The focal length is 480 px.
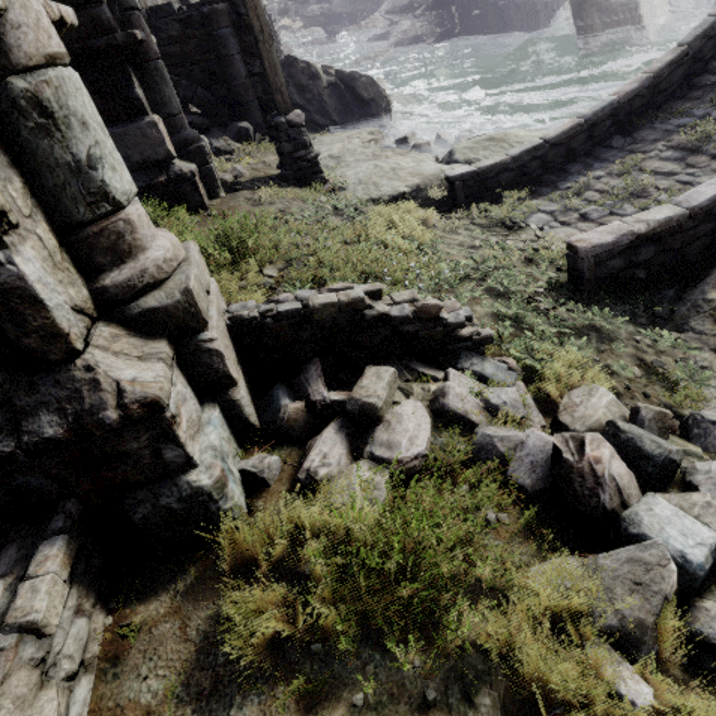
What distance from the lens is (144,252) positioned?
2.91m

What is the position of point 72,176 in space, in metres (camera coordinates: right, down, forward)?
(-1.51, -0.97, 2.55)

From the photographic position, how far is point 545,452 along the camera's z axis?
3164 mm

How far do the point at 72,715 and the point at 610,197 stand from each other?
27.3 feet

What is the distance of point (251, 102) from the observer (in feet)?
37.1

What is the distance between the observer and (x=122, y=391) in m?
2.44

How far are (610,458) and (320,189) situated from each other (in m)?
7.11

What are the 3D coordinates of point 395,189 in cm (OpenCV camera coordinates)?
(71, -315, 880)

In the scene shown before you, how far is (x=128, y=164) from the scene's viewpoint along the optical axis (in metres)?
6.89

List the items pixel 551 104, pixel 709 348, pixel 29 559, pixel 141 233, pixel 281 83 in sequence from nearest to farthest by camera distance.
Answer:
pixel 29 559 → pixel 141 233 → pixel 709 348 → pixel 281 83 → pixel 551 104

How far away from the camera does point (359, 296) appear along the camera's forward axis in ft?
12.0

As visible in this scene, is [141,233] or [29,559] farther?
[141,233]

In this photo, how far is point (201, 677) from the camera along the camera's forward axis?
93.6 inches

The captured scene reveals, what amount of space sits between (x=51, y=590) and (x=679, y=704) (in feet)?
9.03

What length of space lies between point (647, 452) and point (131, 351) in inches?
128

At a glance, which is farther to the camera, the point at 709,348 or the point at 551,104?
the point at 551,104

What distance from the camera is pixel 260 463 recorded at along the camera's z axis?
3.24 meters

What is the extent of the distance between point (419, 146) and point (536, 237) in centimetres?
675

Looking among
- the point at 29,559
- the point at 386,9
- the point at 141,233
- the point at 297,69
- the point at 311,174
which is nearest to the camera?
the point at 29,559

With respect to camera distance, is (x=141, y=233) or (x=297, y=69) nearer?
(x=141, y=233)

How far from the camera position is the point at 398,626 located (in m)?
2.40

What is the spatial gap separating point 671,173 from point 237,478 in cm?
774

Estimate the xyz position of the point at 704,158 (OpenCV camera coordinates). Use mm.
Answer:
(5252, -3030, 6968)
